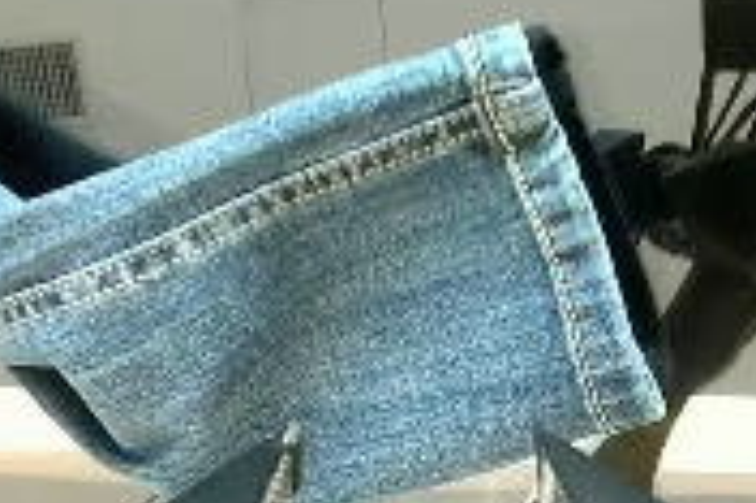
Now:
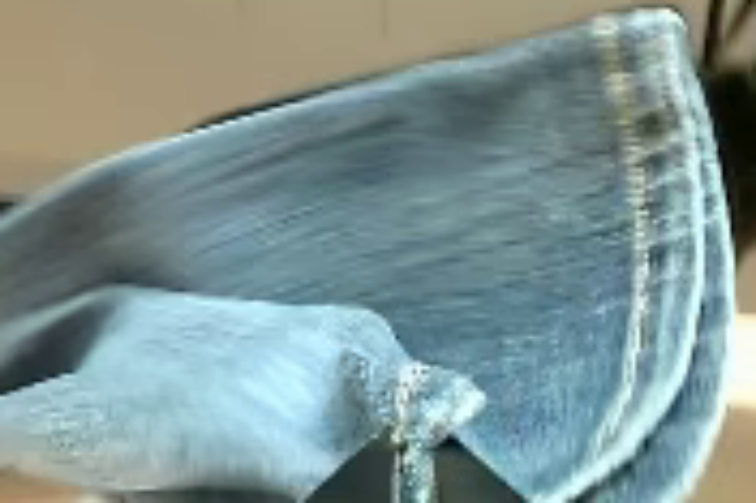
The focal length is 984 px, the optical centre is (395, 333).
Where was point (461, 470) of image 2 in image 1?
on the gripper
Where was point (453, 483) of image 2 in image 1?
on the gripper
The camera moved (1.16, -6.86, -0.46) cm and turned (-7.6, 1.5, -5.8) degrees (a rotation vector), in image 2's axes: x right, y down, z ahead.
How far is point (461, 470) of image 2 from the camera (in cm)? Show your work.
Match in image 1: it moves with the camera, so can't triangulate
Estimated depth ≈ 14.4 cm
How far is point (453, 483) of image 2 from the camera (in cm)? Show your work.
Match in image 1: it moves with the camera, so can't triangulate
Estimated depth ≈ 14.0 cm
